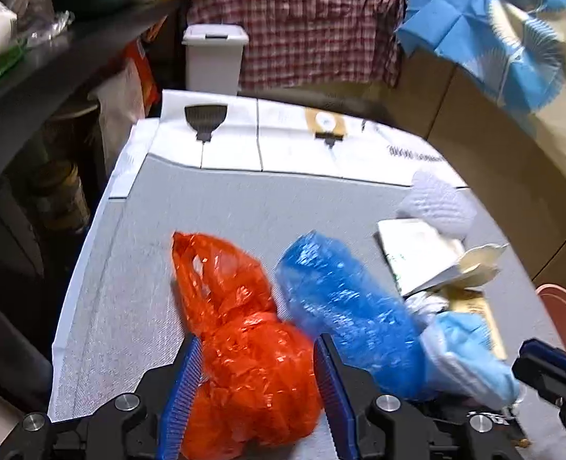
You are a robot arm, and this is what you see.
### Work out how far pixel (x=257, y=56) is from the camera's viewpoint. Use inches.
roughly 42.1 in

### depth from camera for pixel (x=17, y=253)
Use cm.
roughly 30.9 cm

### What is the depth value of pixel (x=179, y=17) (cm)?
roughly 90.9 cm

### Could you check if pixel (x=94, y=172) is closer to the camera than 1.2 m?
yep

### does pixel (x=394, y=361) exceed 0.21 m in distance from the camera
nope

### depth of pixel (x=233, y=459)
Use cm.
roughly 14.9 cm

